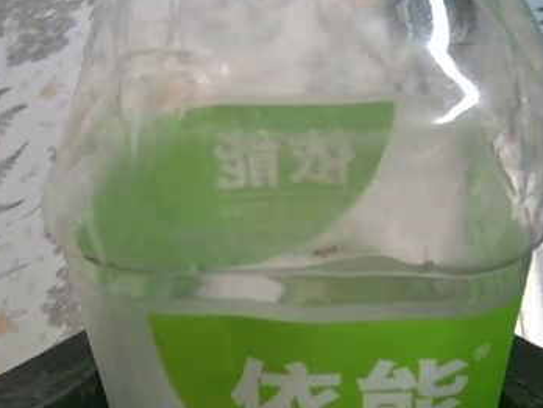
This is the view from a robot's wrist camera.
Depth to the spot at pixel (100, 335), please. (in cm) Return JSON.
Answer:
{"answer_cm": 7.5}
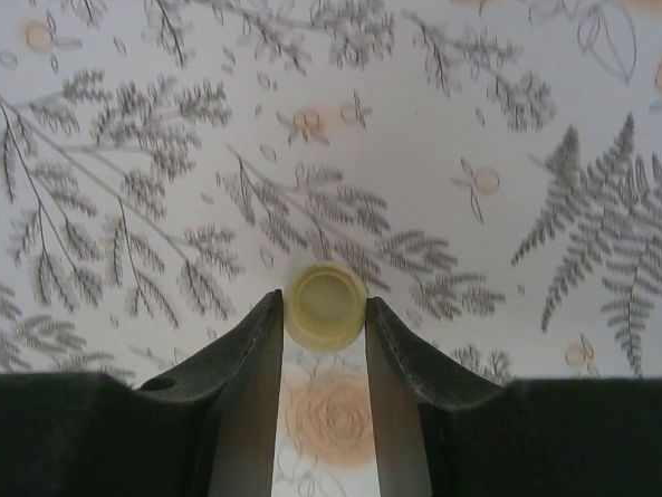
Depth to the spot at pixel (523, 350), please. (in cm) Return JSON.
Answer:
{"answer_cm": 16.1}
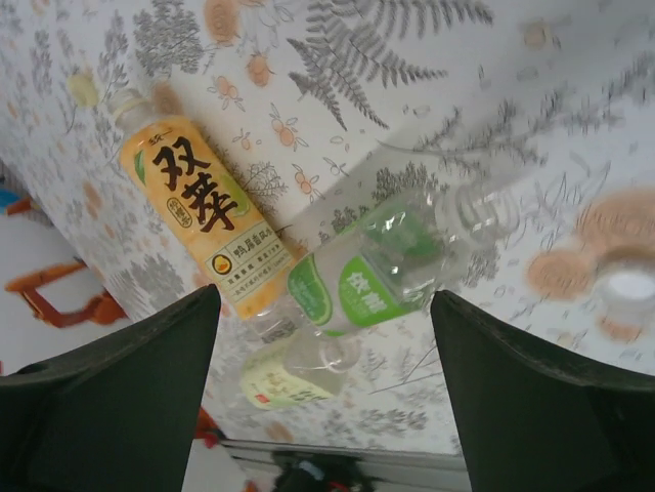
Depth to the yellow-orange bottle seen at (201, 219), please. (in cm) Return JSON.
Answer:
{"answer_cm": 28.5}
